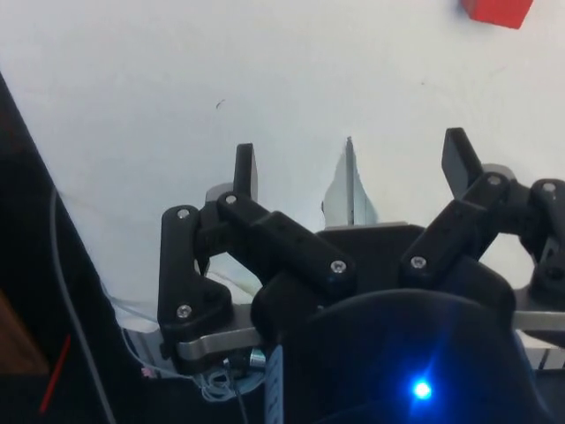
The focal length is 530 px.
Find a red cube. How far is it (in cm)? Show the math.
Location: (508, 15)
Edges: (469, 14), (526, 14)
Apparent size = 526 − 469 = 57 px
Actual size ≈ 5.0 cm
Distance = focal length × actual size ÷ apparent size = 530 × 5.0 ÷ 57 = 46.5 cm
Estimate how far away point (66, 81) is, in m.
0.60
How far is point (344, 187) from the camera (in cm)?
68.0
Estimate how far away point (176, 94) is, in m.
0.61
